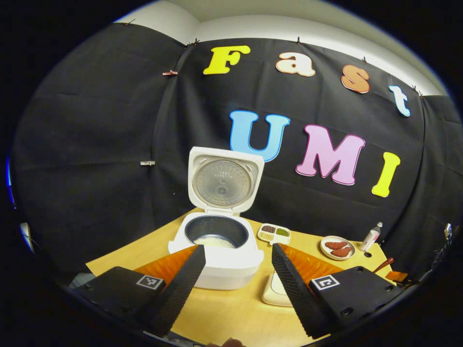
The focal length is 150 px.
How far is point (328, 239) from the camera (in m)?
0.629
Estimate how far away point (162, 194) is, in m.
0.977
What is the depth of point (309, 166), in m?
0.740
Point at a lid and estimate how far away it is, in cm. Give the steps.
Pixel: (226, 170)
Edges: (188, 177), (258, 185)
Apparent size = √((258 − 188)² + (185 − 177)²) = 70 px
Real size ≈ 24.1 cm
Distance from the camera = focal length × real size ÷ apparent size = 150 × 24.1 ÷ 70 = 51.6 cm
